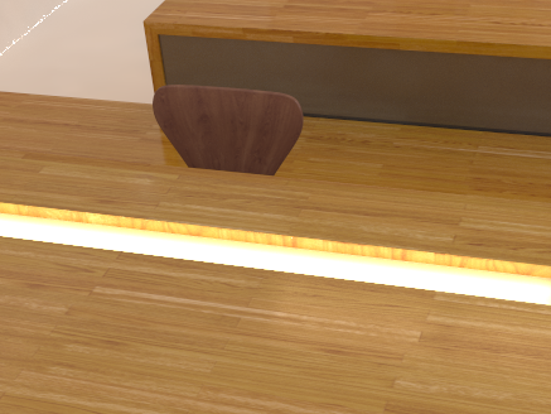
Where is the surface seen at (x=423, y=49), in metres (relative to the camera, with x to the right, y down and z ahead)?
(0.50, -0.53, 3.77)

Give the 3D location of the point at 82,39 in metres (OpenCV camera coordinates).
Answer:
(-0.95, -0.82, 5.54)

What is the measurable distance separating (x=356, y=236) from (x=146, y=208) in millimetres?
359

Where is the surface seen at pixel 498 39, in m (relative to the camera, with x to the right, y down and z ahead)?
(0.74, -0.55, 3.69)

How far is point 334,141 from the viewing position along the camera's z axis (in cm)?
388

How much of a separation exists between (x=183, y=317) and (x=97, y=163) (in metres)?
1.12

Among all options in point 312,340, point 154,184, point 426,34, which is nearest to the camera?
point 312,340

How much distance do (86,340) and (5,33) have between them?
4194 millimetres

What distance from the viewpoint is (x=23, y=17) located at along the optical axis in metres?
5.62

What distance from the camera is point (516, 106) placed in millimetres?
3785

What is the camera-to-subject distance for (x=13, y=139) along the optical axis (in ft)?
13.4

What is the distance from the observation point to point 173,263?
1.70 meters

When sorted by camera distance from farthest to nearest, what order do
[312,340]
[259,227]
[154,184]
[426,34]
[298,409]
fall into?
[426,34] → [154,184] → [259,227] → [312,340] → [298,409]

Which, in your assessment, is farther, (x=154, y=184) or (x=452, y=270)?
(x=154, y=184)

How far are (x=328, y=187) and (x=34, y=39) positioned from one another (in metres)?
3.48

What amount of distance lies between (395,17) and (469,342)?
258 centimetres

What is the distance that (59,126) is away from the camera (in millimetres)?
4144

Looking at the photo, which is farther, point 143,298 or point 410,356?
point 143,298

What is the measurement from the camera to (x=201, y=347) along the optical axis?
1.53 metres

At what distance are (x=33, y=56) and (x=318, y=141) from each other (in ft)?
6.80

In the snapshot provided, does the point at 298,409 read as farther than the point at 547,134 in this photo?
No

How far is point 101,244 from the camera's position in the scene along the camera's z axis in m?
1.81

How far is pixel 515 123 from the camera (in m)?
3.82
